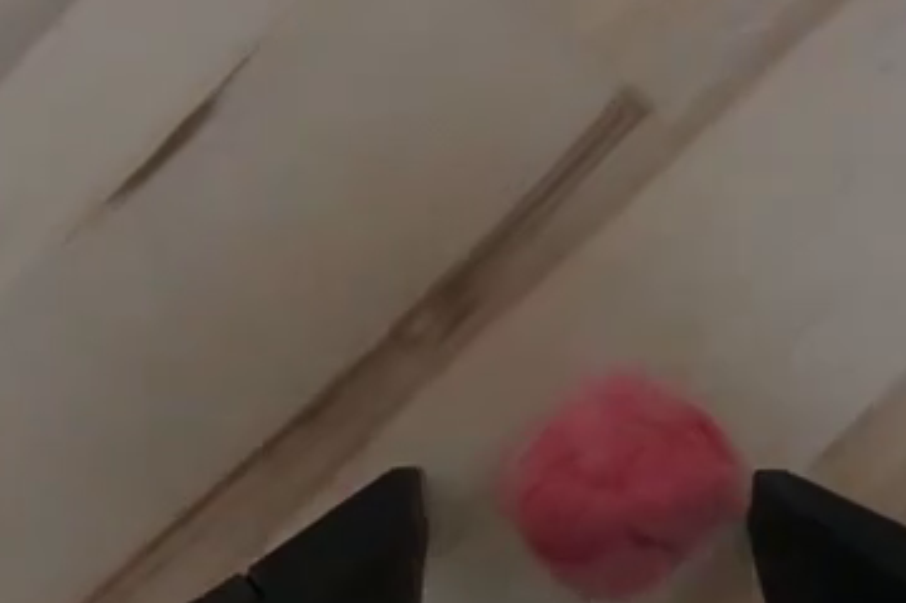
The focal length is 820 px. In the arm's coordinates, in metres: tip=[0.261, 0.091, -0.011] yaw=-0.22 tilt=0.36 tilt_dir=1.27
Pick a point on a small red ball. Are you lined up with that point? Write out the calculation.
Small red ball: pixel (619, 480)
Spot straight below the gripper: (590, 515)
Offset right in the image: about 0.003 m
Offset up in the image: about 0.005 m
Image right, in the arm's axes = (cos(yaw), sin(yaw)) = (cos(-0.22), sin(-0.22)) = (0.976, -0.218)
Image up, in the arm's axes = (-sin(yaw), cos(yaw)) = (0.218, 0.976)
Move = offset right * image right + offset up * image up = 0.003 * (0.976, -0.218) + 0.005 * (0.218, 0.976) = (0.004, 0.004) m
New position = tip + move = (0.261, 0.091) + (0.004, 0.004) = (0.265, 0.095) m
Distance to move = sqrt(0.004^2 + 0.004^2) = 0.006 m
Lined up (within 0.02 m)? 0.006 < 0.02, so yes
